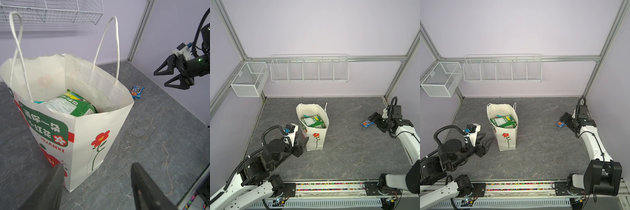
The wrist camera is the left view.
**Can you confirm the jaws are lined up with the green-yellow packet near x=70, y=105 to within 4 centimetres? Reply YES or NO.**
NO.

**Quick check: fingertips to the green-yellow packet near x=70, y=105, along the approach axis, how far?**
6.9 inches.

